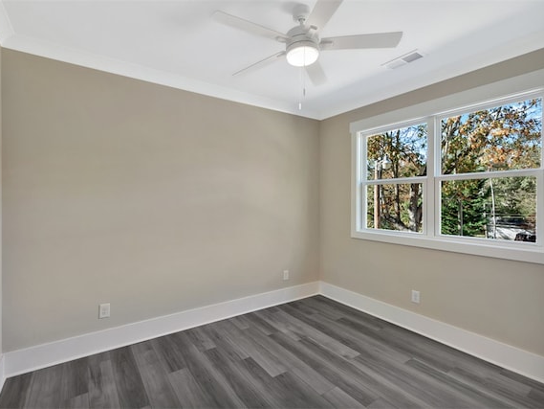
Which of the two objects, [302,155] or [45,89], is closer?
[45,89]

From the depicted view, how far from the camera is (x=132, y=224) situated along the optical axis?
270 centimetres

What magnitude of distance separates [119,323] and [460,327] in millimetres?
3245

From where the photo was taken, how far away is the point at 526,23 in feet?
7.04

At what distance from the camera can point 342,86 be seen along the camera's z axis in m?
3.29

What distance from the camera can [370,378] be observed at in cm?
224

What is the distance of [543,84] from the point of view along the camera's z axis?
2.27m

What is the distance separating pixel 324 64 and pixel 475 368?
2982 mm

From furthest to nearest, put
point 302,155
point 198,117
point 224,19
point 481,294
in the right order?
point 302,155, point 198,117, point 481,294, point 224,19

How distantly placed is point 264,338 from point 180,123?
7.87ft

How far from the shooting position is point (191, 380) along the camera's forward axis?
216cm

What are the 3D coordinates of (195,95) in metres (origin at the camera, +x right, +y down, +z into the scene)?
(-0.85, -1.20, 3.08)

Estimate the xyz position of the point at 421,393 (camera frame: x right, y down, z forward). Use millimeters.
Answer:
(1081, 1368, 2080)

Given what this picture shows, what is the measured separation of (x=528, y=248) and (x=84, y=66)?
4.10 metres

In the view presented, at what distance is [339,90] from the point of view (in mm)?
3401

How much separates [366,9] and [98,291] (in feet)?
10.4

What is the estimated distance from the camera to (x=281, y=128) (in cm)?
382

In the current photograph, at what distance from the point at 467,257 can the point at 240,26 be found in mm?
2743

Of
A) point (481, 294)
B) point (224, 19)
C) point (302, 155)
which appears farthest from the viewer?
point (302, 155)

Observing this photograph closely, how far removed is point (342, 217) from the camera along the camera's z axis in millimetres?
3909

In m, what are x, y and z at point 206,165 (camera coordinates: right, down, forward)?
(-0.74, -0.44, 3.16)

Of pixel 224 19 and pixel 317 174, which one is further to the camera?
pixel 317 174

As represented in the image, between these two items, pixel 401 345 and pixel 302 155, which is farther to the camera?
pixel 302 155
